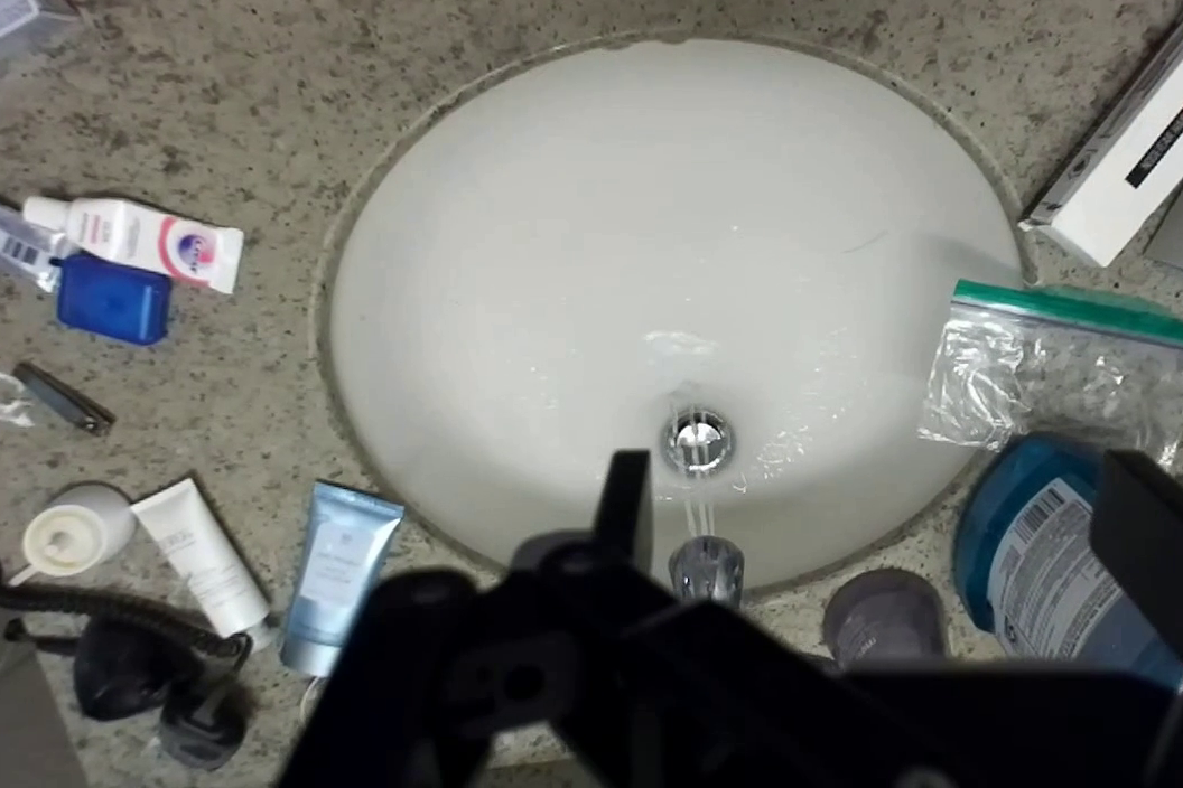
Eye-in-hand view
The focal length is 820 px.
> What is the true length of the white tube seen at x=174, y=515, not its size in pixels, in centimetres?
about 9.6 cm
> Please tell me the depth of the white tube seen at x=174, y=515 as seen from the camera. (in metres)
about 0.486 m
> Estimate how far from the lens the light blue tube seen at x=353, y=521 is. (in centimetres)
about 49.5 cm
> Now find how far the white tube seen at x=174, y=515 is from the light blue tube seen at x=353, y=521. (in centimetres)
about 10.2 cm
